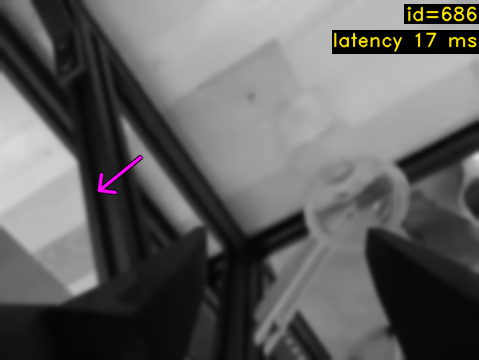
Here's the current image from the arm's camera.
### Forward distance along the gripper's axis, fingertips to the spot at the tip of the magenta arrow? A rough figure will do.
approx. 0.05 m

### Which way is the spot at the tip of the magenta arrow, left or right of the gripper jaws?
left

